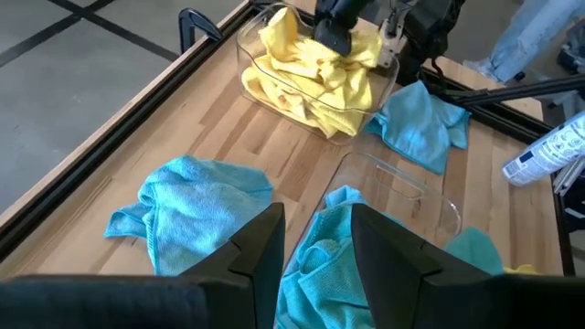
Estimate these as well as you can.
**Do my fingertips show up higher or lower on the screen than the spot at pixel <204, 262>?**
higher

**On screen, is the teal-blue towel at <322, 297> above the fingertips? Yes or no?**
no

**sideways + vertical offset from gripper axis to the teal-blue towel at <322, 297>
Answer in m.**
right by 0.018 m, then down by 0.179 m

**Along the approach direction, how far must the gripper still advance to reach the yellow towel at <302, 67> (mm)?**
413 mm

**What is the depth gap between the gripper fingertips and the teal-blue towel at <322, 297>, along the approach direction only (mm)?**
148 mm

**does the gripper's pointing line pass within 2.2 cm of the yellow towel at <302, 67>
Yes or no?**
no

